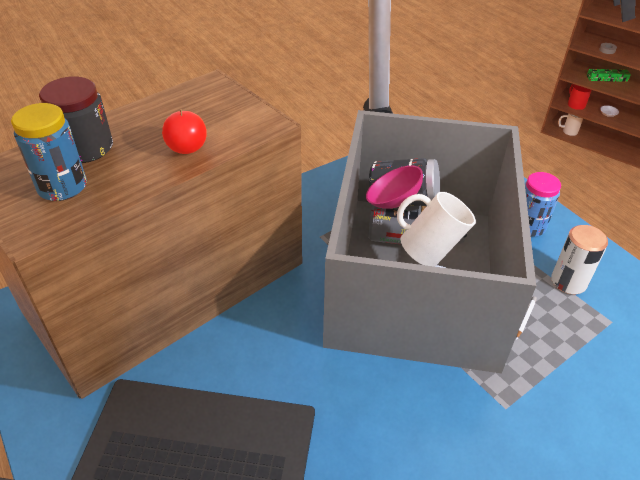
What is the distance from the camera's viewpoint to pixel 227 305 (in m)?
1.10

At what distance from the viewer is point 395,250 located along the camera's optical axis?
121.1cm

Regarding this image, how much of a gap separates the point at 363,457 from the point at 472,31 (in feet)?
11.05

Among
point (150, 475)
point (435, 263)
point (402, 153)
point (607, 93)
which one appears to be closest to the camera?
point (150, 475)

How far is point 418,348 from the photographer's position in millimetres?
1004

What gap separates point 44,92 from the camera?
840 mm

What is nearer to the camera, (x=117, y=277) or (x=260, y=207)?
(x=117, y=277)

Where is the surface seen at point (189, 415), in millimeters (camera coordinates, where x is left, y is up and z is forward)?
(200, -269, 939)

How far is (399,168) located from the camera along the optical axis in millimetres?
1094

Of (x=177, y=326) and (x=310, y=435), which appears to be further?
(x=177, y=326)

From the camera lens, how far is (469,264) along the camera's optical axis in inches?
46.72

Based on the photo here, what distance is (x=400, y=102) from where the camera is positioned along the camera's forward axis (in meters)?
3.16

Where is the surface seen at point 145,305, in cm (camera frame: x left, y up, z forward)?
(27.1, -10.2, 95.0)

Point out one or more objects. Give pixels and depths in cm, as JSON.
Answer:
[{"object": "jar", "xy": [49, 151], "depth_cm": 77.1}, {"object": "mug", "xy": [435, 227], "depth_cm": 98.2}]

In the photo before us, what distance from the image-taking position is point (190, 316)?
3.417 ft

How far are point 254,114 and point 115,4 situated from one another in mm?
3457

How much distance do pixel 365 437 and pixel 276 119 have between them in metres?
0.51

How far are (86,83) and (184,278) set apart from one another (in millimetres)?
324
